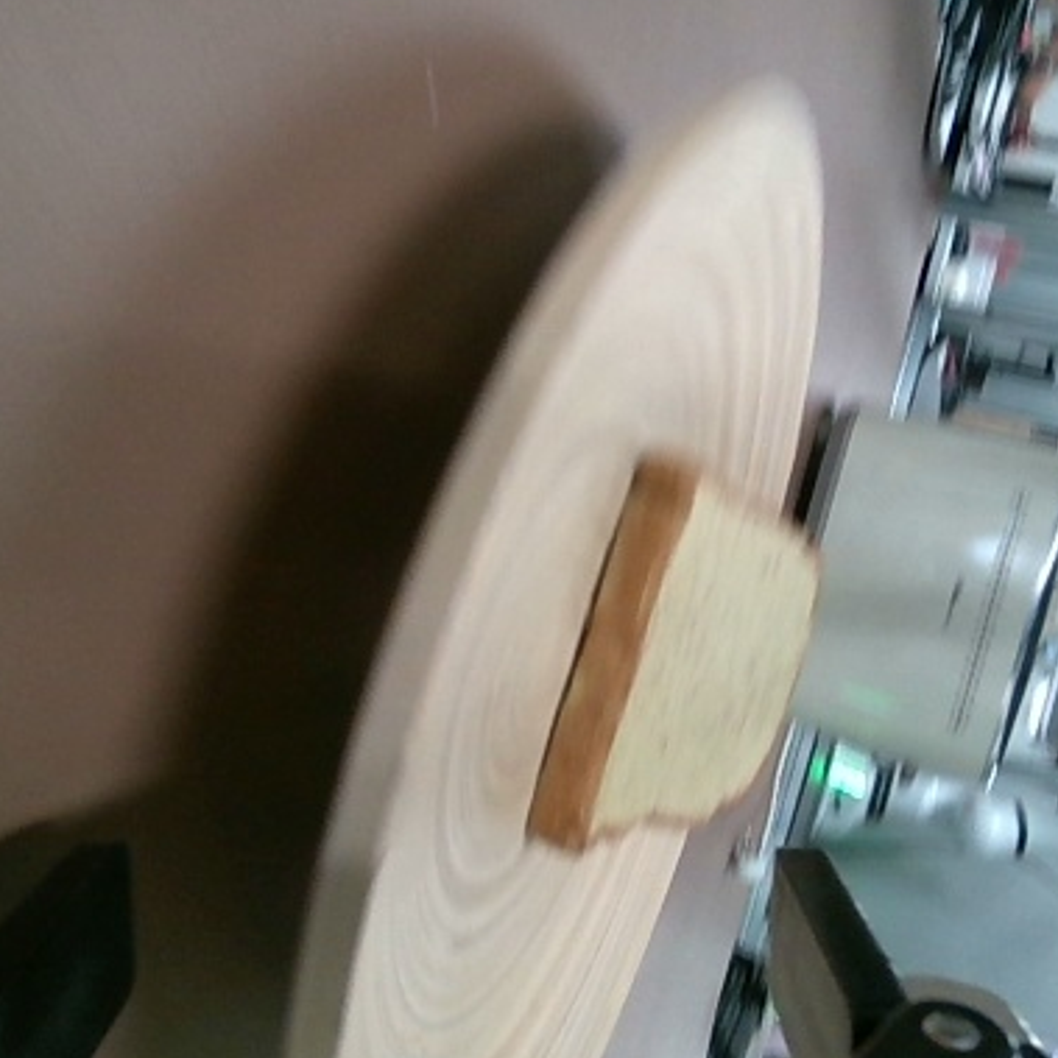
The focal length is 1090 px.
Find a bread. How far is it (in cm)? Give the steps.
Location: (699, 657)
Endpoints: (634, 827), (738, 497)
Size in the image = √((738 - 634)² + (827 - 497)²) = 346 px
True size ≈ 10.0 cm
Distance from the camera = focal length × true size / size in the image = 1090 × 10.0 / 346 = 31.5 cm
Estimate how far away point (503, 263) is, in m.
0.236
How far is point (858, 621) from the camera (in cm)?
75.9
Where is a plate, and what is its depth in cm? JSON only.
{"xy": [545, 947], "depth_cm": 31.4}
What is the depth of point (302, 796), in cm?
21.2
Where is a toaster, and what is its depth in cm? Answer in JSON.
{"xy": [936, 615], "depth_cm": 73.7}
